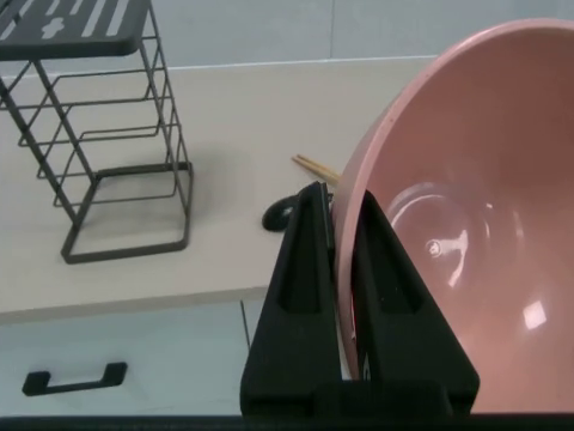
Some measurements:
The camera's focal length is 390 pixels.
What is the depth value of the pink bowl seen at 525,240? A rough figure will do.
0.16 m.
Can you tell how far the point at 561,229 is from the camera? A rough figure will do.
0.16 m.
How much distance separates the camera from the point at 66,278? A rough figure will do.
0.38 m.
camera to the point at 48,407 distance pls
A rough figure will do.
0.49 m.
Distance from camera to the point at 368,44: does it exceed 0.5 m? Write 1 for yes and 0 for no.
1
